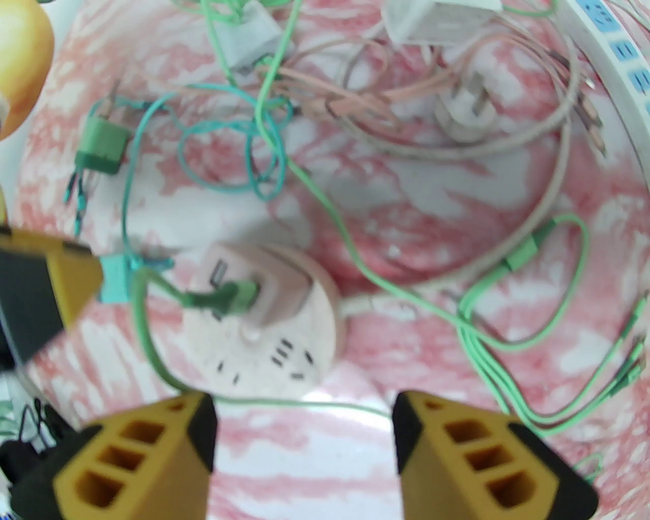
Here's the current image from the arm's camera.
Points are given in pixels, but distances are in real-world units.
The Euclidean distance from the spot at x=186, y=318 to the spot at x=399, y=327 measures 5.2 inches.
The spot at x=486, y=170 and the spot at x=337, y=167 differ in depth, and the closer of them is the spot at x=486, y=170.
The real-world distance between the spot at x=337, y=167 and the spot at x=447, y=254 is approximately 3.3 inches.
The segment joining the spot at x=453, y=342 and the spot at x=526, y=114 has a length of 5.9 inches.
